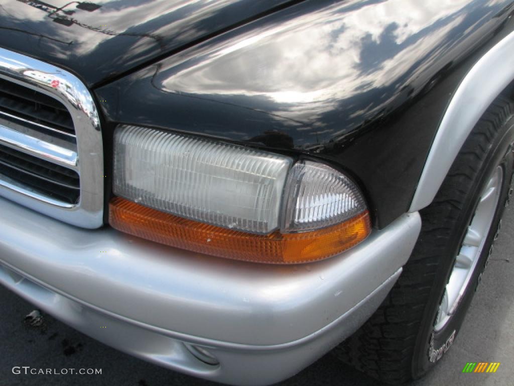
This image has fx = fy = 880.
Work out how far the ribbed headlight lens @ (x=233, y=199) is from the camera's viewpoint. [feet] 5.0 feet
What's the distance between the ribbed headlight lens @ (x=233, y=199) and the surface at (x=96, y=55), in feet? 1.2 feet
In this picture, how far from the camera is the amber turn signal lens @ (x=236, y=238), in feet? 5.1 feet
